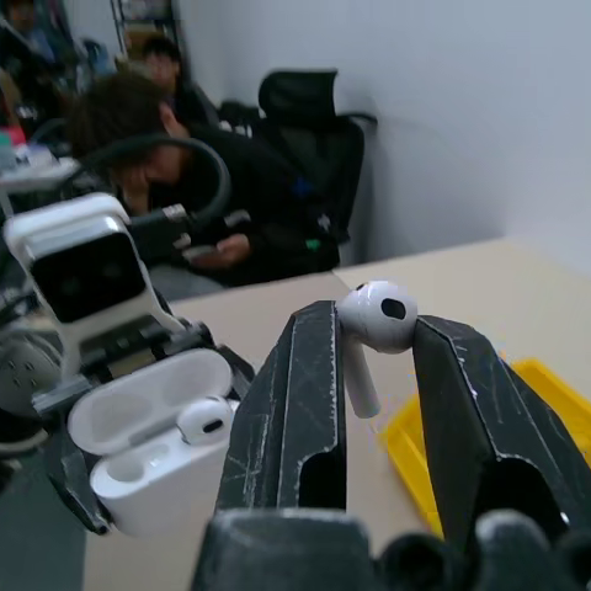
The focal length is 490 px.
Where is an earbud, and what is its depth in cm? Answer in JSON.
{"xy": [205, 421], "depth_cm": 15.5}
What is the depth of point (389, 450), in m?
0.435
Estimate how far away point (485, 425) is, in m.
0.063
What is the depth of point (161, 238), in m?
0.223
